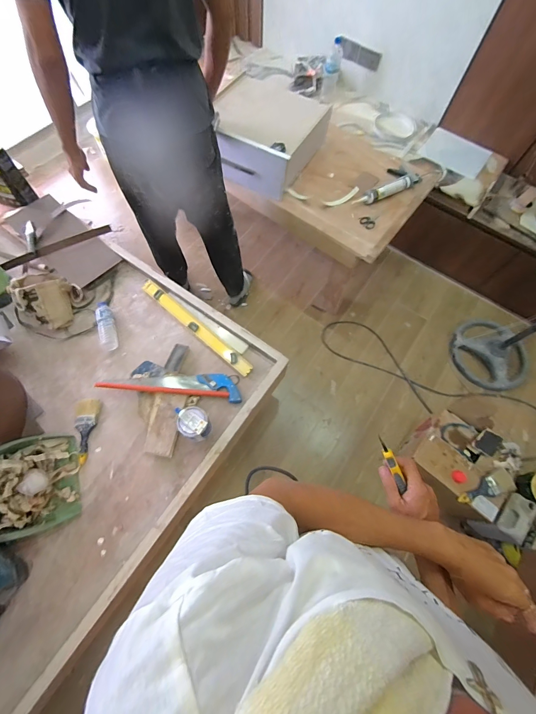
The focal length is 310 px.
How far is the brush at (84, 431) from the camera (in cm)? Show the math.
Edges: (97, 399), (80, 466)
Real size across the line of sight: about 24.0 cm
Size in the image = sqrt((97 - 80)^2 + (466 - 399)^2) = 69 px
Depth = focal length * real size / size in the image = 310 * 24.0 / 69 = 107.8 cm
